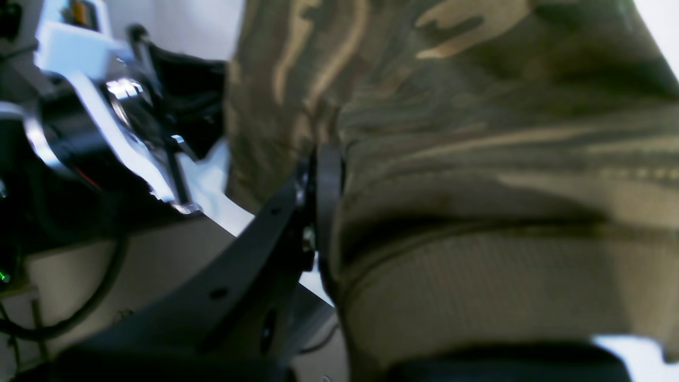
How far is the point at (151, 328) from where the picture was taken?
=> 4.9cm
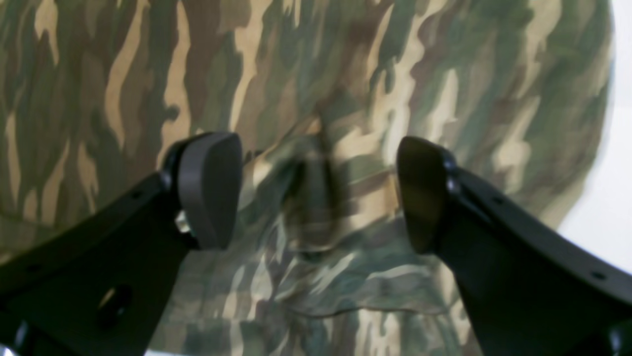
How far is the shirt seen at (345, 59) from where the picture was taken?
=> 17.7cm
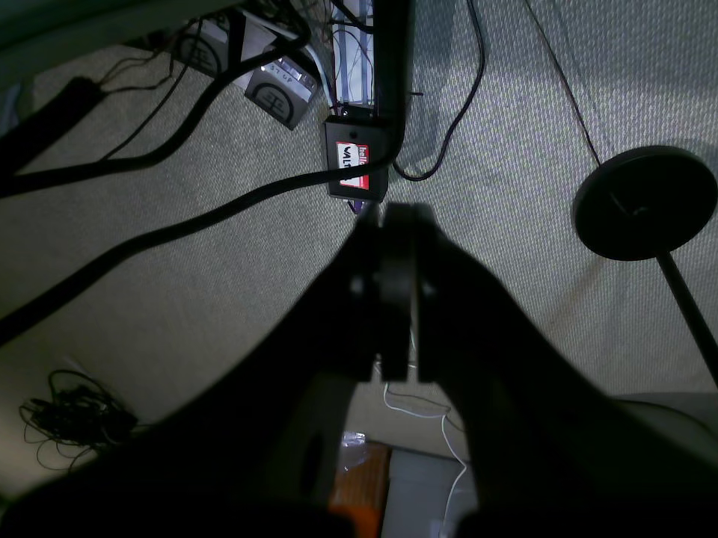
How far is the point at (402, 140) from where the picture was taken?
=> 59.9cm
